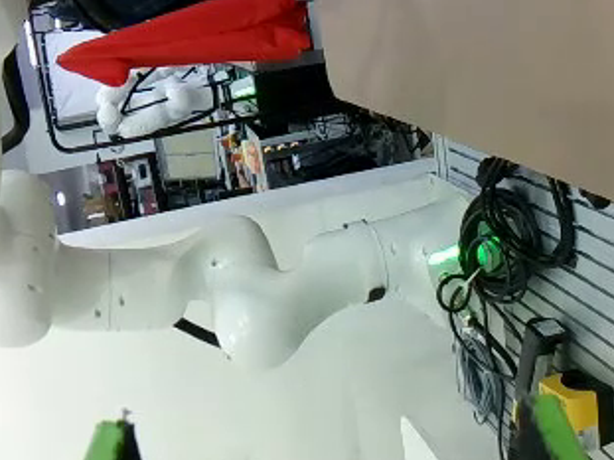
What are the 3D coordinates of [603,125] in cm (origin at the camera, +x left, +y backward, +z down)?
(-19.5, -43.8, -6.8)

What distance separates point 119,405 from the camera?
1967 millimetres

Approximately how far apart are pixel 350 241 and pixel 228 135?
8.836ft

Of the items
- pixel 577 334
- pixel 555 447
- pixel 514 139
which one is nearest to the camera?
pixel 555 447

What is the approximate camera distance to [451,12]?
2.045 feet

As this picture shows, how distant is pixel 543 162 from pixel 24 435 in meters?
1.86

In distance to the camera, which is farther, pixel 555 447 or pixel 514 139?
pixel 514 139

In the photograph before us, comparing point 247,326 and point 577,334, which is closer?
point 577,334

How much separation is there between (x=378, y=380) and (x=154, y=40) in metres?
1.20

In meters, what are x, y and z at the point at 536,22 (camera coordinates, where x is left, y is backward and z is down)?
(-0.166, -0.485, -0.151)

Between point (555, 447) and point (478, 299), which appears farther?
point (478, 299)

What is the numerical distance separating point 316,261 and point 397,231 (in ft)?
0.40

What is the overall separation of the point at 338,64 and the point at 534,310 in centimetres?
45.4

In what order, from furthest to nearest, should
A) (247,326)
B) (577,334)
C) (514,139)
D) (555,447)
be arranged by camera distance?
(247,326) → (577,334) → (514,139) → (555,447)

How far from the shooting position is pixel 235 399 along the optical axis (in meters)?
2.02

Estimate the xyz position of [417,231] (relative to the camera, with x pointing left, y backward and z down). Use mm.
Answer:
(-155, -991, 3)

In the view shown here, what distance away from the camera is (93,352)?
192.7cm

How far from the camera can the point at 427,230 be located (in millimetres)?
988

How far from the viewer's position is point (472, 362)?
108.8cm

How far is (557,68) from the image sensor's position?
1.555 feet

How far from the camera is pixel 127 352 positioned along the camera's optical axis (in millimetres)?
1943

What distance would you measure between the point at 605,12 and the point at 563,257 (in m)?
0.42

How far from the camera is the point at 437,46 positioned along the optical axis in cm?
67.4
